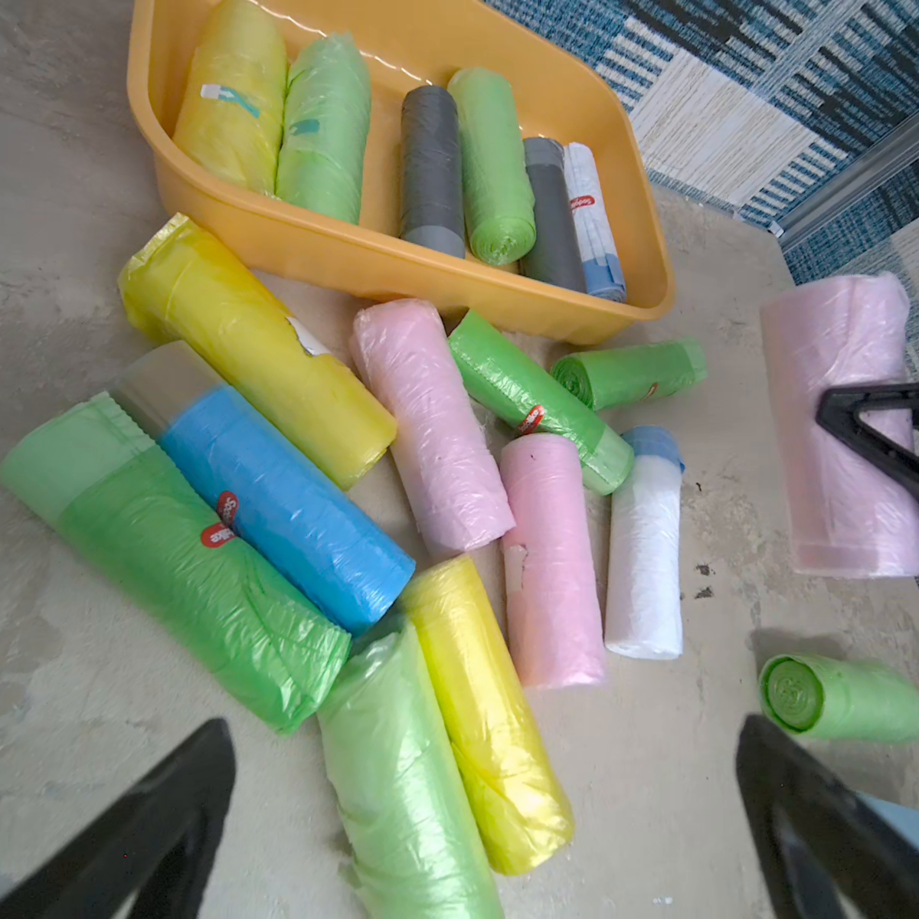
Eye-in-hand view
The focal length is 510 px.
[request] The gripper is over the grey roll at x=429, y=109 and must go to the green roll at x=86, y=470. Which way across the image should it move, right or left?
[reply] left
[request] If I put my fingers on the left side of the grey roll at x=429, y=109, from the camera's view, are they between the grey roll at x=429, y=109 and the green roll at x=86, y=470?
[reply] yes
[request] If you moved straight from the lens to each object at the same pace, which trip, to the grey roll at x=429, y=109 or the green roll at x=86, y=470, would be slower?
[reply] the grey roll
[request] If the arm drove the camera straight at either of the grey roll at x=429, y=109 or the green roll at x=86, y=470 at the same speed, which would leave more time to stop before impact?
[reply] the grey roll
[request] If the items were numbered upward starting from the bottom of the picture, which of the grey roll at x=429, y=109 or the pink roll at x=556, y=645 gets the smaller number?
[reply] the pink roll
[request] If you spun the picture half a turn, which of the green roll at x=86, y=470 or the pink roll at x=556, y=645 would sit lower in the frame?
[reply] the green roll
